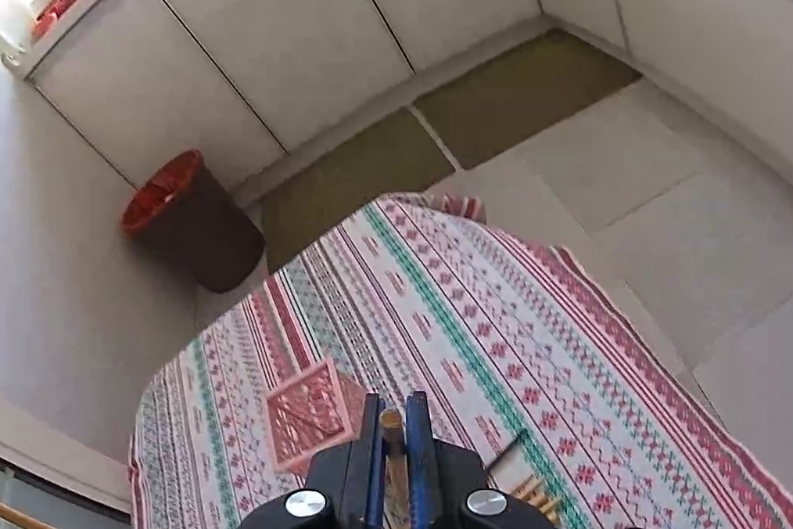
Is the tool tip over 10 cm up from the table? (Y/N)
Y
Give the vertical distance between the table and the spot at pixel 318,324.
Its height is 0.0 cm.
